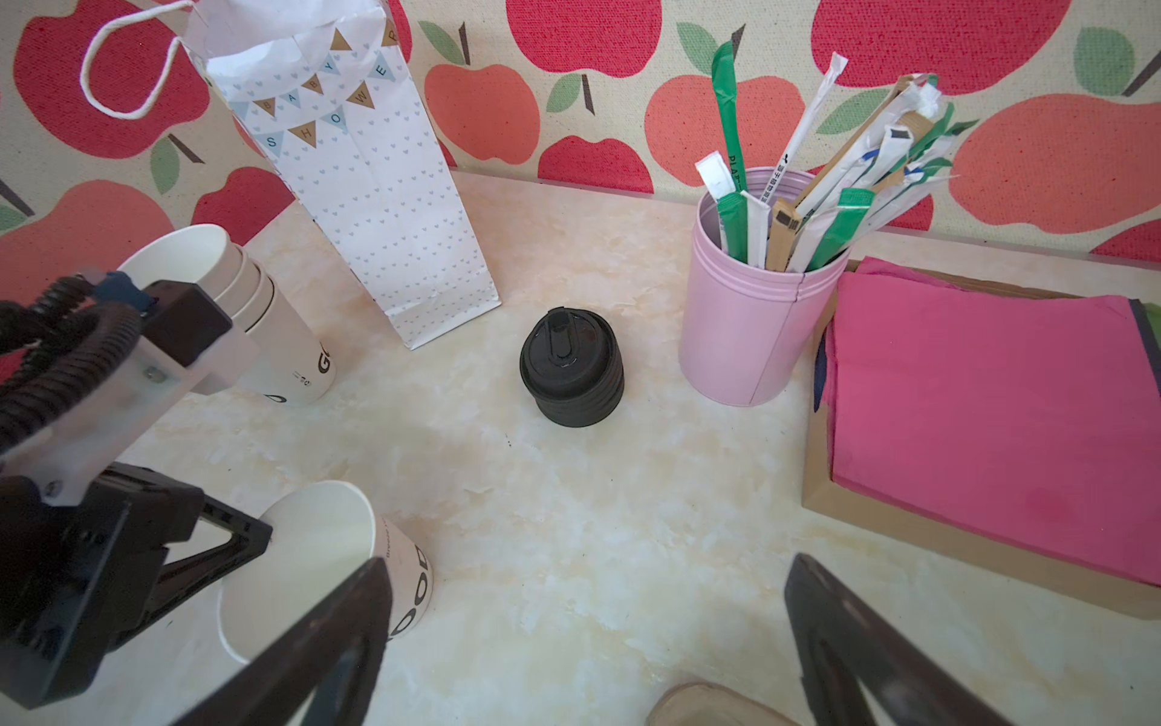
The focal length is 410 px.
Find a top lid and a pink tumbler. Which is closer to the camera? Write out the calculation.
Top lid: at (566, 346), depth ≈ 35.2 cm
Pink tumbler: at (751, 311), depth ≈ 28.2 cm
Comparison: 28.2 < 35.2
Answer: pink tumbler
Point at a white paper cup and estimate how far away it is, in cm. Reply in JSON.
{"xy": [195, 253], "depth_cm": 33.2}
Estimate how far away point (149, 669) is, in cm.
30.5
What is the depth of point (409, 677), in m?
0.286
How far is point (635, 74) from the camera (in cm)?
49.0
